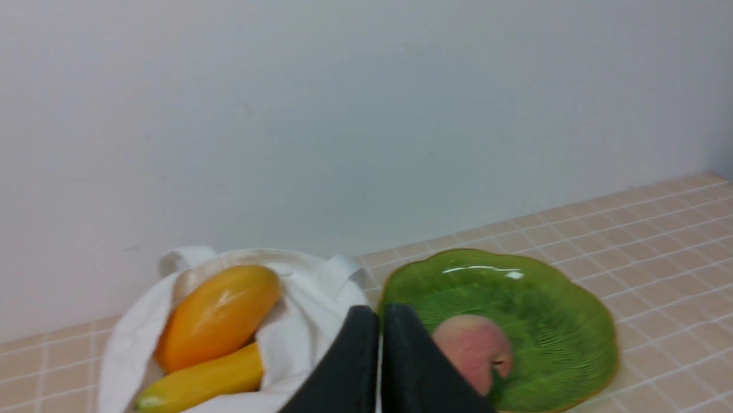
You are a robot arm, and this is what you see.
Next: pixel 506,144 or pixel 181,157, which is closer to the camera?
Pixel 181,157.
Check which of pixel 525,197 and pixel 653,290 is farther from the camera.
Pixel 525,197.
I'd like the distance from the camera to pixel 158,211.
22in.
For the log: distance between pixel 158,211 and pixel 488,116?
15in.
Please give distance of pixel 653,290 from pixel 525,197.
8in.
Estimate how far pixel 506,144 lies from pixel 181,157 in the physical scene.
15in.
